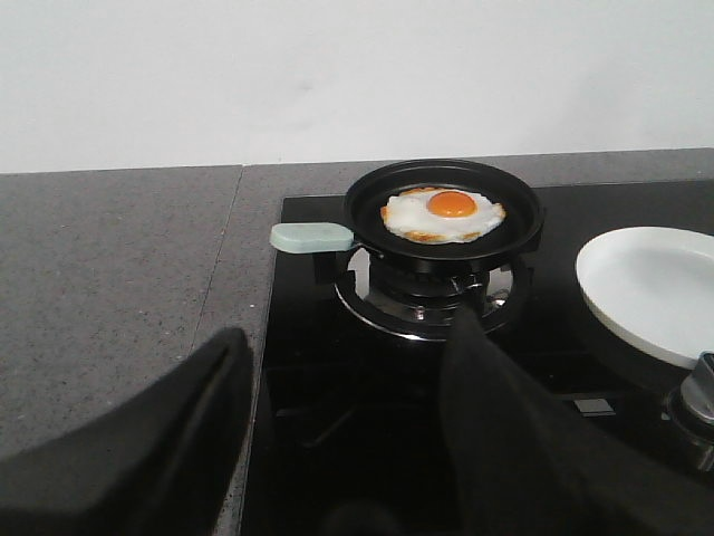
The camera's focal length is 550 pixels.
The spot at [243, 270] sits 0.544 m from the camera.
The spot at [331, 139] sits 0.729 m from the camera.
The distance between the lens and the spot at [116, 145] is 0.720 m.
